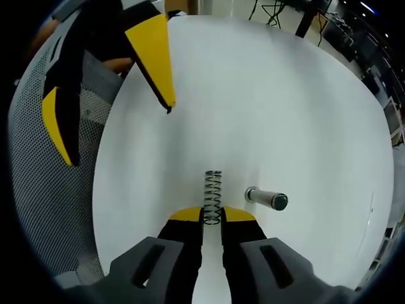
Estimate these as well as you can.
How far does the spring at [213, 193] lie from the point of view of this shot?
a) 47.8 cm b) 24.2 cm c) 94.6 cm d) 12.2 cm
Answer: d
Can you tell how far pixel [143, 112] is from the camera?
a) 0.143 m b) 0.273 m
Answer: a
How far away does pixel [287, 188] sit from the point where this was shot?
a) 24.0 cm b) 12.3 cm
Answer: b
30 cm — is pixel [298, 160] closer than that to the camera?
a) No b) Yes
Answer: b
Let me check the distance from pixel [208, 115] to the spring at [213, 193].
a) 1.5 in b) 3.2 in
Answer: b
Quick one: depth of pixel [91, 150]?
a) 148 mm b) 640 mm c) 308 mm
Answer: a
